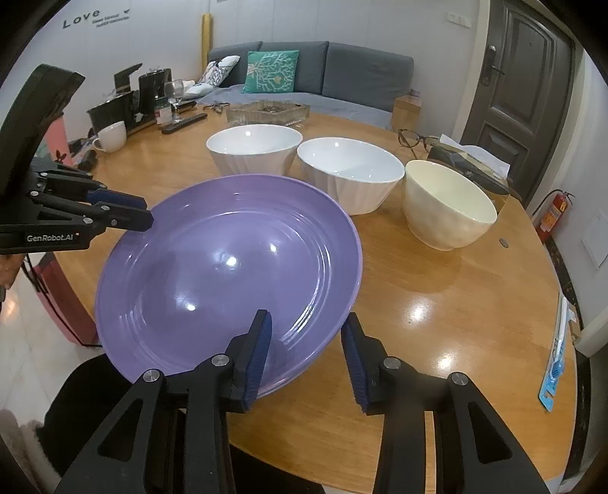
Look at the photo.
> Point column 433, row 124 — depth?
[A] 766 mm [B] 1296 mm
[B]
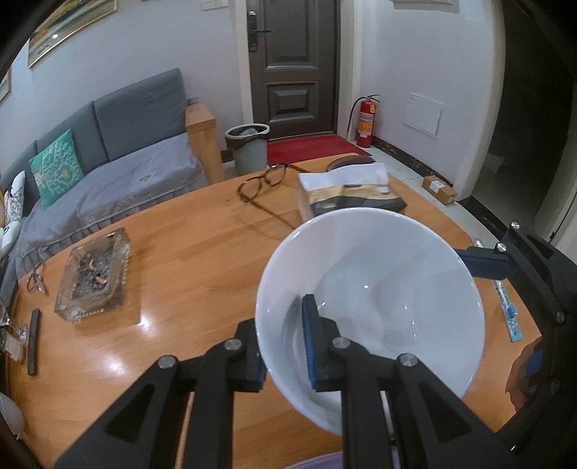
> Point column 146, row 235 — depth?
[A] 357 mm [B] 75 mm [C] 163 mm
[A]
